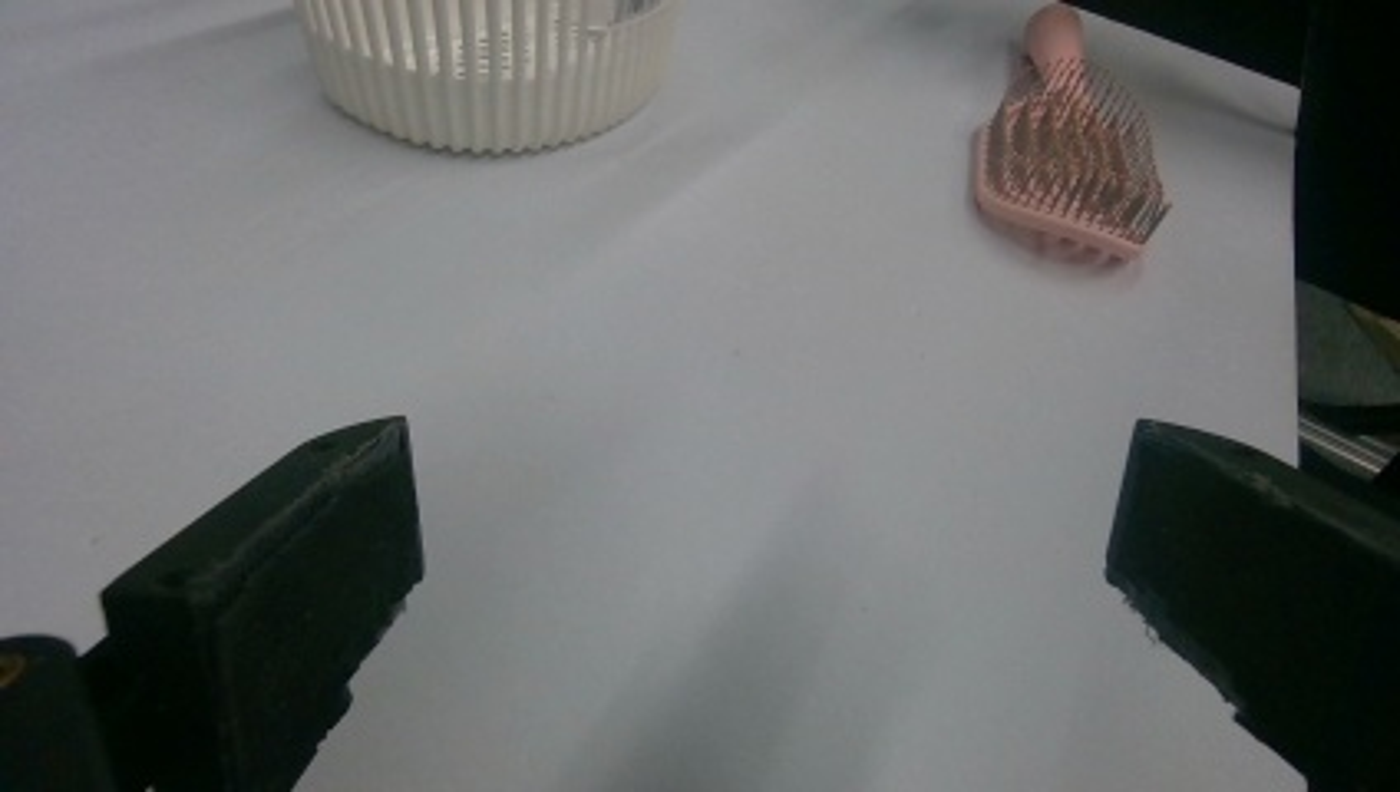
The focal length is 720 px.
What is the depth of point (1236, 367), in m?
0.26
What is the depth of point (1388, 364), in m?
1.48
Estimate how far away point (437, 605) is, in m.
0.16
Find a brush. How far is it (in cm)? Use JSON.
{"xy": [1068, 186], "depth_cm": 29.9}
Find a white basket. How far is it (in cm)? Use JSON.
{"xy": [553, 70], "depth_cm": 24.8}
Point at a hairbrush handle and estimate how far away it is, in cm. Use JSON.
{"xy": [1058, 47], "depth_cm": 39.1}
